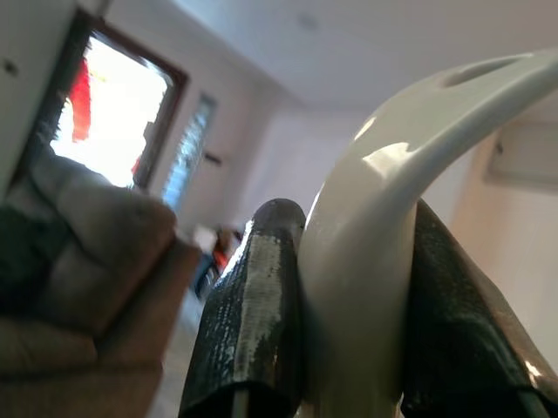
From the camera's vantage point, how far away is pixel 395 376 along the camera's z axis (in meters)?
0.062

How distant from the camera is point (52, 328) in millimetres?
819

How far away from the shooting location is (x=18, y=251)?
2.863ft

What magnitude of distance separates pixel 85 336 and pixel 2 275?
0.757 ft

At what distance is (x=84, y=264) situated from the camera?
2.774ft

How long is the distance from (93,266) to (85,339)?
7.18 inches

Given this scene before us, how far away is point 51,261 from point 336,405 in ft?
3.302

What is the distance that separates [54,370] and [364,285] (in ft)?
3.223

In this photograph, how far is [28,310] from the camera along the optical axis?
2.687 ft

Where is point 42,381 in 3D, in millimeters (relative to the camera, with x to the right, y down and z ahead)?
(-531, 399, 791)

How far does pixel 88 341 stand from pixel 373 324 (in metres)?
0.977

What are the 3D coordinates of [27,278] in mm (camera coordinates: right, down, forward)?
(-601, 176, 840)

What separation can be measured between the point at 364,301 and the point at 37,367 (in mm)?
969

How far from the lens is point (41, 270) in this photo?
33.99 inches

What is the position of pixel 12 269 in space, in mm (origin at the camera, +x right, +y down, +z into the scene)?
(-624, 152, 824)

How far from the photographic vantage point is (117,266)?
0.860 metres

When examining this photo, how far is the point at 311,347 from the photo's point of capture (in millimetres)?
64

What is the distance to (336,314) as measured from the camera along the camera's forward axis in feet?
0.198
